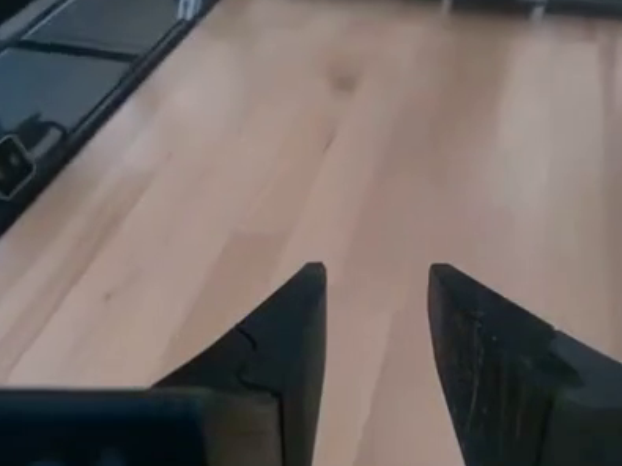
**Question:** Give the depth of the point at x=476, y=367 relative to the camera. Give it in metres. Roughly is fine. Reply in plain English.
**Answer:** The point at x=476, y=367 sits 0.08 metres from the camera.

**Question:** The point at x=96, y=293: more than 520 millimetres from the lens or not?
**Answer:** no

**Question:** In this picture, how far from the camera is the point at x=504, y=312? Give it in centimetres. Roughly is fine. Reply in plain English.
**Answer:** From the viewpoint of this photo, the point at x=504, y=312 is 8 centimetres away.

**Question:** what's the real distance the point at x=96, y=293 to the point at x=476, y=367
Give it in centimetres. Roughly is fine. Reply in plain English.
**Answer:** Taking depth into account, the point at x=96, y=293 and the point at x=476, y=367 are 35 centimetres apart.

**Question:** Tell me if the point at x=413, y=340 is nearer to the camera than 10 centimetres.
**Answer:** no

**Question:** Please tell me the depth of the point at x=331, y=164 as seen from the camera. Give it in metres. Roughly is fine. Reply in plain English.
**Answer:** Looking through the camera, the point at x=331, y=164 is about 0.45 metres away.

